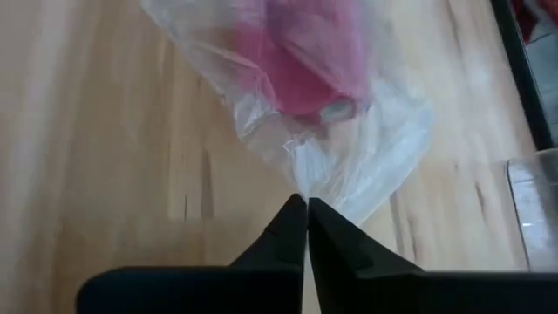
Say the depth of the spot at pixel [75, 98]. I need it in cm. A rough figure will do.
I'd say 9 centimetres.
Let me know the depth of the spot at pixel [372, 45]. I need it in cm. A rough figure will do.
It's about 21 centimetres away.
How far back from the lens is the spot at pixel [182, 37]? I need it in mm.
About 124 millimetres.
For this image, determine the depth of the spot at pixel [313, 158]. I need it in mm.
Depth: 148 millimetres.
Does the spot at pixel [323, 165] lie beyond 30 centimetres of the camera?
no
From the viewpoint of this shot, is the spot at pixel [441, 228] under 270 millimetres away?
yes
